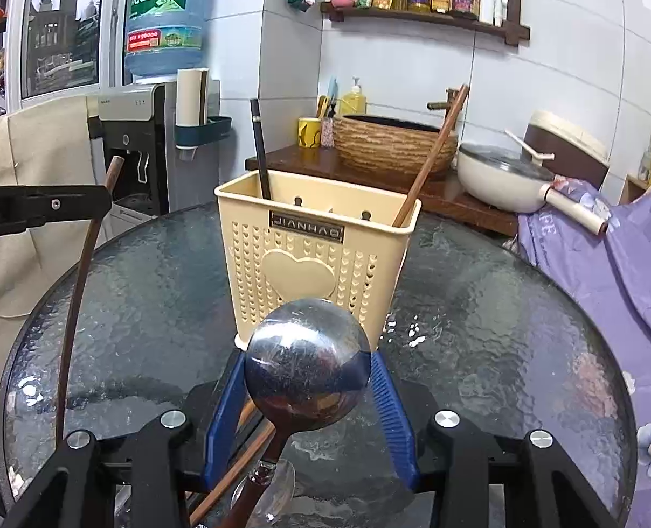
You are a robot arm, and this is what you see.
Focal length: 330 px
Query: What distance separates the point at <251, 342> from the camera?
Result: Roughly 118 millimeters from the viewpoint.
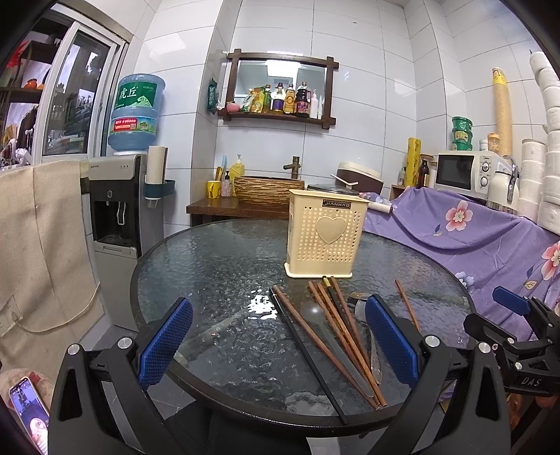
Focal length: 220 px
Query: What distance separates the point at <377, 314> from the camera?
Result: Roughly 93 millimeters from the viewpoint.
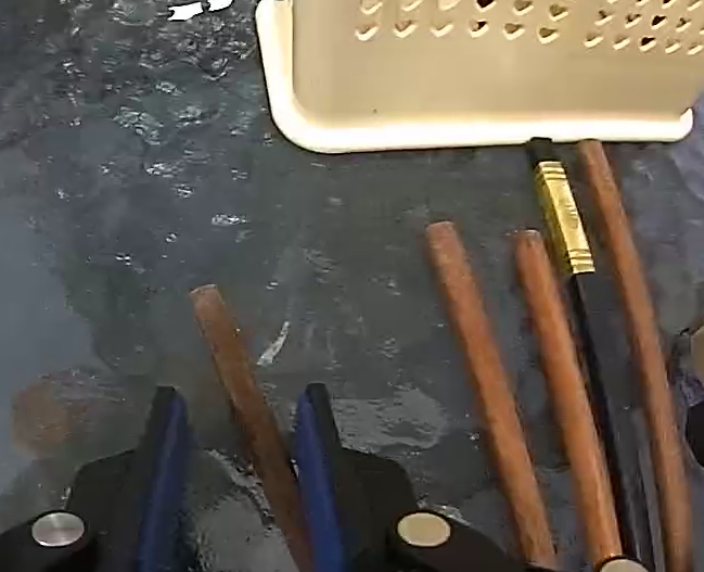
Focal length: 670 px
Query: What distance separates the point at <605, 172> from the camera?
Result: Roughly 171 millimeters from the viewpoint.
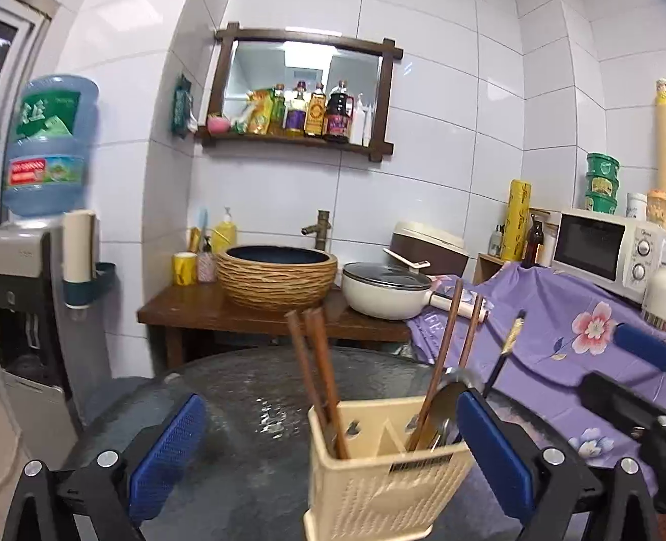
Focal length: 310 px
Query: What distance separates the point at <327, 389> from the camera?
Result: Roughly 228 millimeters from the viewpoint.
